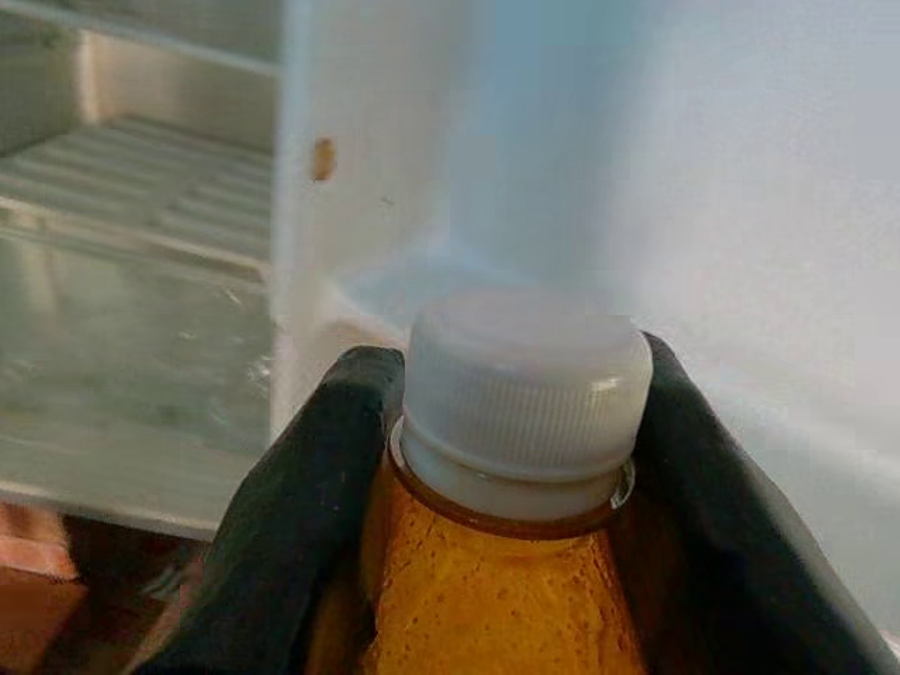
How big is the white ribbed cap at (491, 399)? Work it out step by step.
Physical size ≈ 2.7 cm
Edge pixels: (406, 384), (637, 425)
Size in pixels = √((637 - 406)² + (425 - 384)²) = 235 px
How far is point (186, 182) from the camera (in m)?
0.51
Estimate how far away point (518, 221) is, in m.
0.21
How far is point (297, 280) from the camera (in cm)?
18.4
